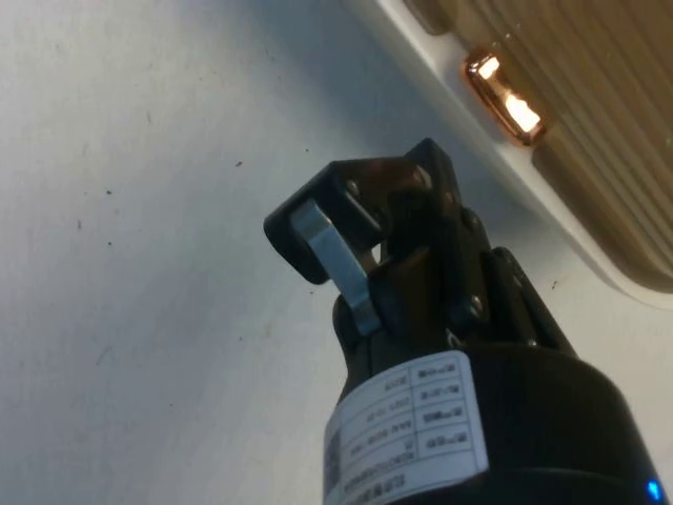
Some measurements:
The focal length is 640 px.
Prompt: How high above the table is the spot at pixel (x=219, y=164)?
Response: 0.0 centimeters

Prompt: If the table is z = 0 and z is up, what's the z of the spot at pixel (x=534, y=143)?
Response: 13.3 centimeters

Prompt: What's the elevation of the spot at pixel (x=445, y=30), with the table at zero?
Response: 13.1 centimeters

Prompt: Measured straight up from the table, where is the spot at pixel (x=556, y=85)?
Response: 14.0 centimeters

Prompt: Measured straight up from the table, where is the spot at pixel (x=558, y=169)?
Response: 12.9 centimeters

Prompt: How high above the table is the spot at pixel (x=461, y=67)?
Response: 13.2 centimeters

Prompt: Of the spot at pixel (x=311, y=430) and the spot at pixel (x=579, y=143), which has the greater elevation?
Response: The spot at pixel (x=579, y=143)

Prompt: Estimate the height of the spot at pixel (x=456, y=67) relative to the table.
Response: 13.1 centimeters

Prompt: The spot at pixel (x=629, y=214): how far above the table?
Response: 13.8 centimeters

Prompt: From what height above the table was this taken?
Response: 37.3 centimeters

